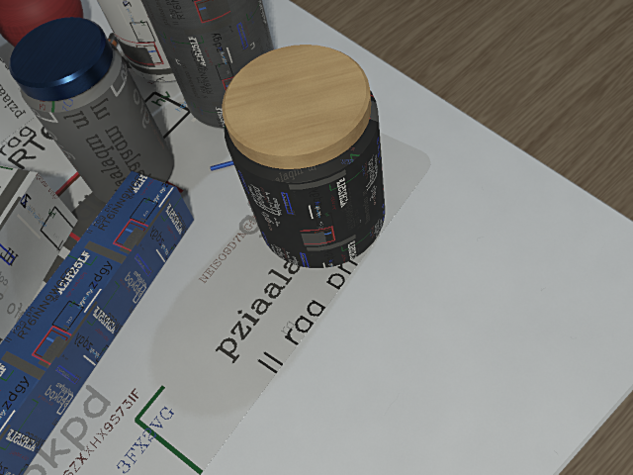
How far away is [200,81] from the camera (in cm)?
45.5

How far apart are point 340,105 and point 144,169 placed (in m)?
0.18

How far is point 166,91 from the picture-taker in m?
0.54

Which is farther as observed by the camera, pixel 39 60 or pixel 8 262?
pixel 8 262

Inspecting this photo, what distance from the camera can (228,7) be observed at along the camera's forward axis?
409 millimetres

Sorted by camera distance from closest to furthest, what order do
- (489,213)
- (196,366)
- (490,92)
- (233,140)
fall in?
(233,140)
(196,366)
(489,213)
(490,92)

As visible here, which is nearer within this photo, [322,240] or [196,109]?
[322,240]

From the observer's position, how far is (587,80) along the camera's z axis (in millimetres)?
1593

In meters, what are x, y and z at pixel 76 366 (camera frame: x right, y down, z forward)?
(-0.149, 0.080, 0.391)

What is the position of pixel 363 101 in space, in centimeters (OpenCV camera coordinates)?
(2.5, -7.2, 33.4)

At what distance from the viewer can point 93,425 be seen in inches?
15.34

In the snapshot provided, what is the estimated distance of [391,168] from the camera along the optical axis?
0.46 metres

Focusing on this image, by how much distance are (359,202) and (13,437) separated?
0.790ft

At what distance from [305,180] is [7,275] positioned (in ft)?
0.72

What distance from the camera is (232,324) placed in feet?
1.35

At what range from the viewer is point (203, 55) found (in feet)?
1.42

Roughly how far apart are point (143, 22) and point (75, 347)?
0.25 m
